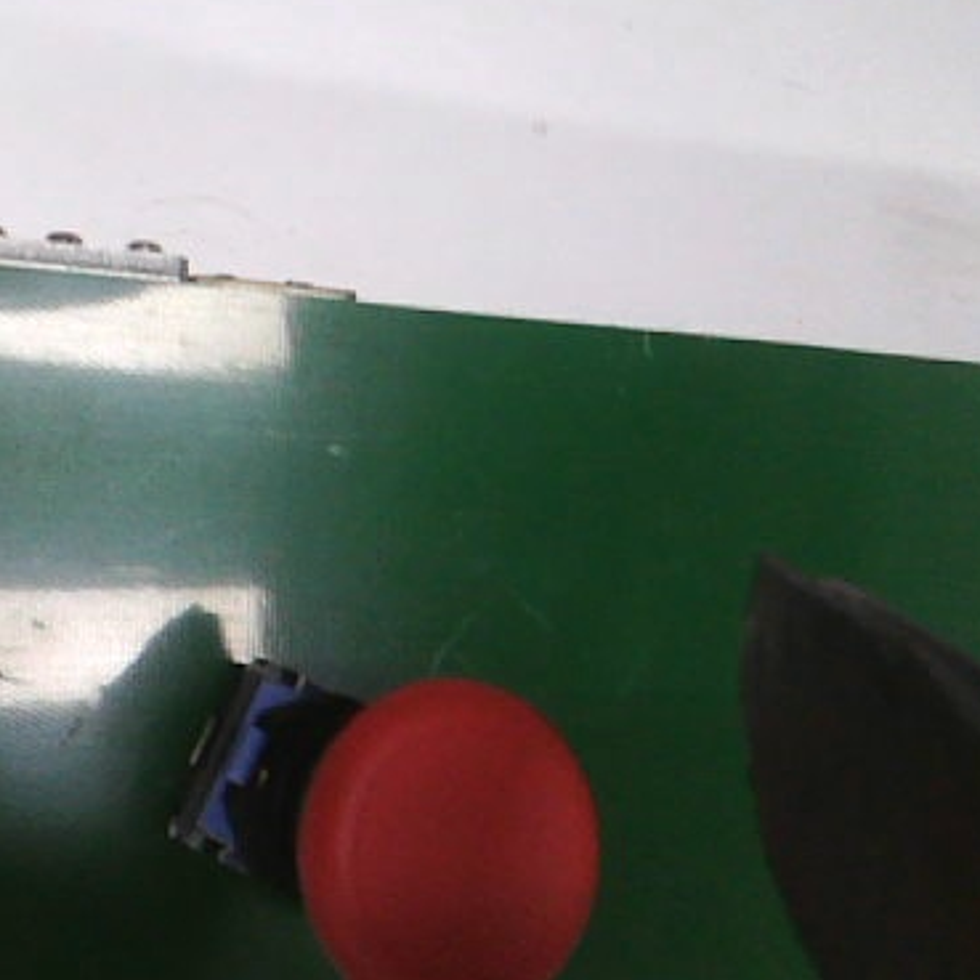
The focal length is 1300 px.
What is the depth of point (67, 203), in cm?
30.0
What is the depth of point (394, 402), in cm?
24.3
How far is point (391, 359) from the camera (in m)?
0.244
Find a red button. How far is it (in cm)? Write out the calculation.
Location: (450, 827)
Endpoints: (298, 853), (598, 853)
Apparent size = 598 − 298 = 300 px
True size ≈ 3.9 cm
Distance from the camera = focal length × true size ÷ apparent size = 1300 × 3.9 ÷ 300 = 16.9 cm
